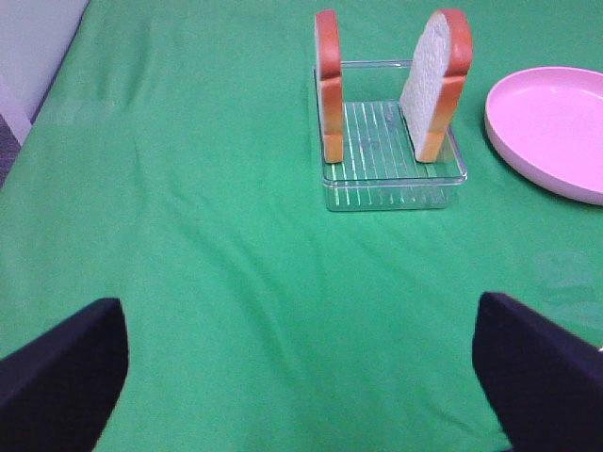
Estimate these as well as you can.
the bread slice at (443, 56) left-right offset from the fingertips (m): right by 0.135
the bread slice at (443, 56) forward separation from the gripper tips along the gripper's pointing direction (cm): 34.1
